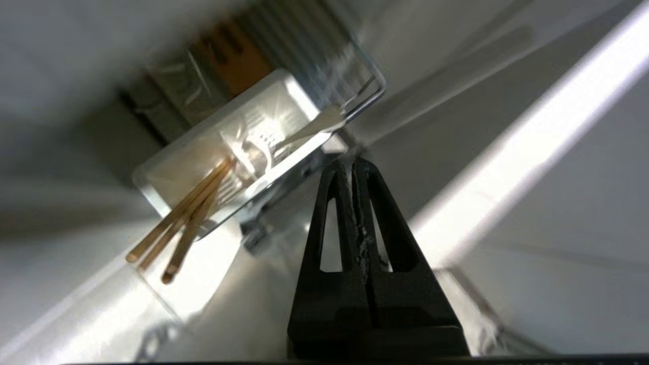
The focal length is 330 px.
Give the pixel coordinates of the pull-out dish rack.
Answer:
(355, 86)

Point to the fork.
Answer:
[309,129]

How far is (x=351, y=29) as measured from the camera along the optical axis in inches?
13.94

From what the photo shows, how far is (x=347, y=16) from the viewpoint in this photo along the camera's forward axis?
35.0 centimetres

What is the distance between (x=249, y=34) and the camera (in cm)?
32.9
